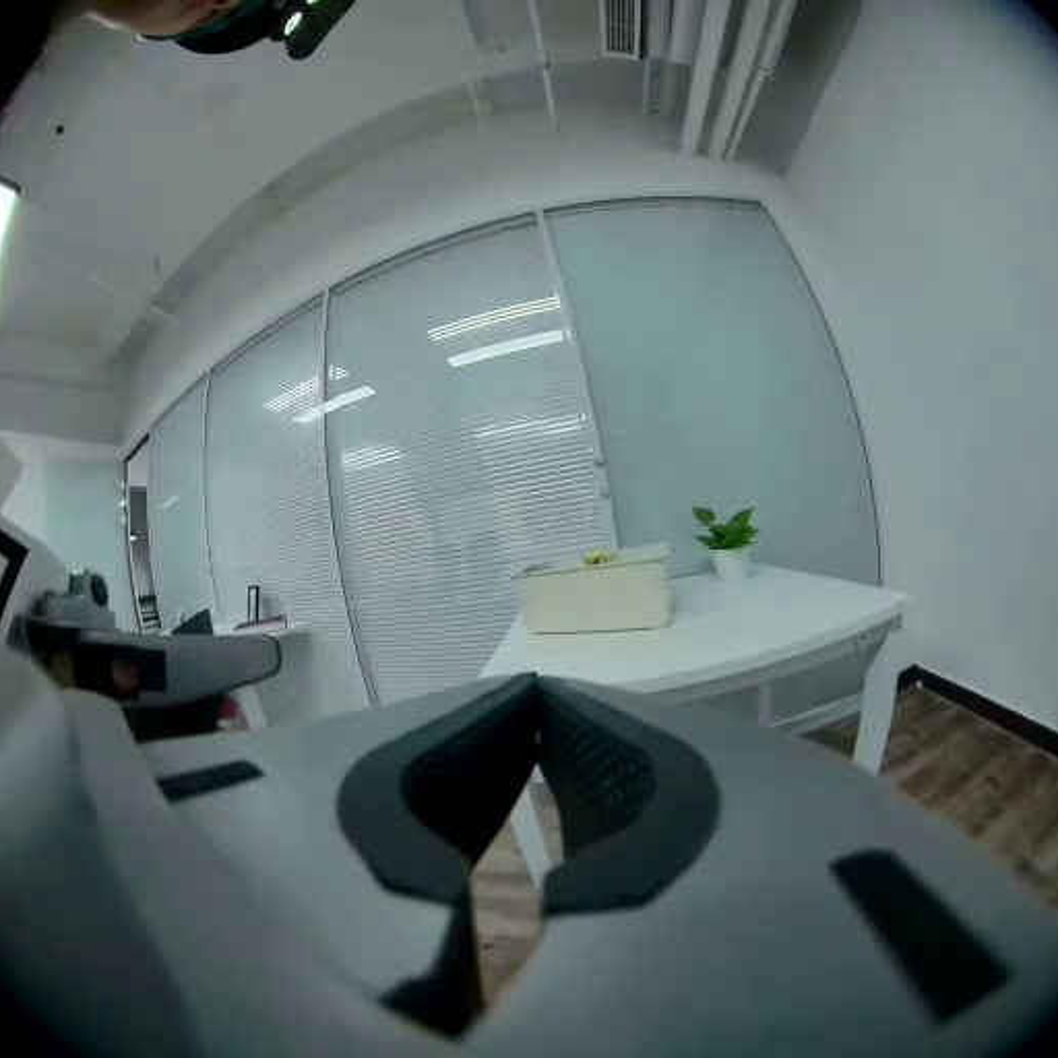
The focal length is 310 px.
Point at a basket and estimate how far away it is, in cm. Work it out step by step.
Location: (598, 592)
Edges: (520, 596), (669, 585)
Size in the image = sqrt((669 - 520)^2 + (596 - 585)^2) = 149 px
True size ≈ 31.7 cm
Distance = focal length * true size / size in the image = 310 * 31.7 / 149 = 66.0 cm
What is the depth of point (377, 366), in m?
1.124
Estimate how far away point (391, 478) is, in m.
1.121
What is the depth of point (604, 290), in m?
1.025
